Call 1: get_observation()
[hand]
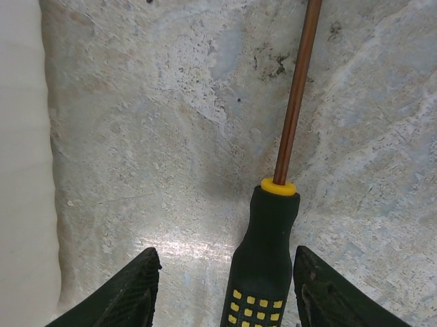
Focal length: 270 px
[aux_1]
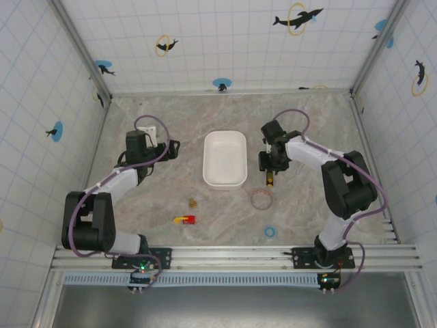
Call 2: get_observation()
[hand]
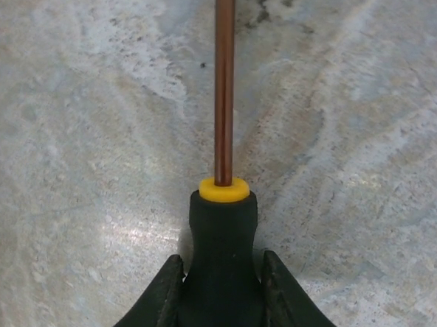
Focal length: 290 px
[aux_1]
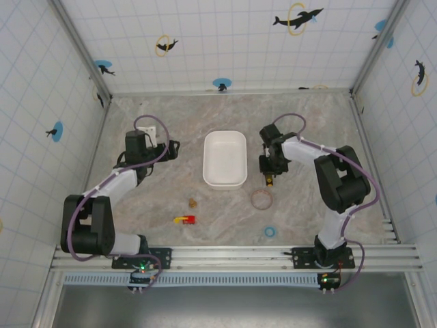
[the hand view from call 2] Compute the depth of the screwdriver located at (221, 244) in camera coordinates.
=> 79 mm
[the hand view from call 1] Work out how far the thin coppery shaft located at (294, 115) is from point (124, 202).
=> 88 mm
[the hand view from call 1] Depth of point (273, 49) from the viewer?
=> 105 mm
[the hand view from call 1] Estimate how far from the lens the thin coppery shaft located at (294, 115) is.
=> 103 mm
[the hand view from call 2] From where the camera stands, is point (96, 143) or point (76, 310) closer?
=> point (96, 143)
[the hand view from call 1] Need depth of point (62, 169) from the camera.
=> 132 mm
